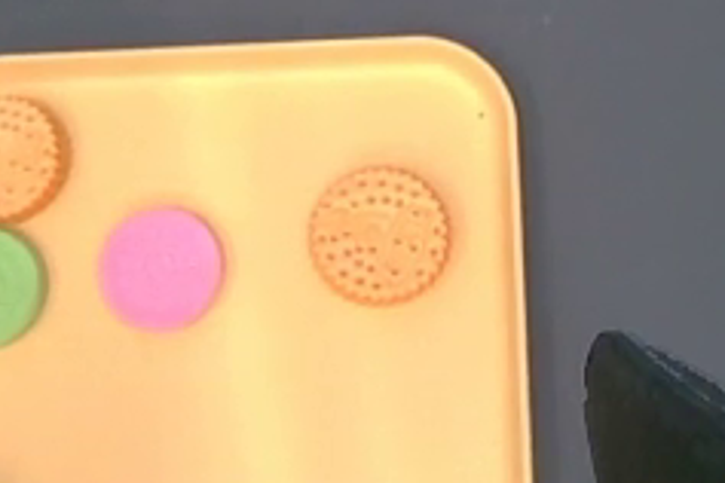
Dragging the mouse pointer from the pink round near (166,255) to the dotted orange round near (374,218) in this image, which way would it move, left or right?
right
Sorting detections by x ascending, would the pink round near (166,255) come after or before an object sitting exactly at the image centre?
before
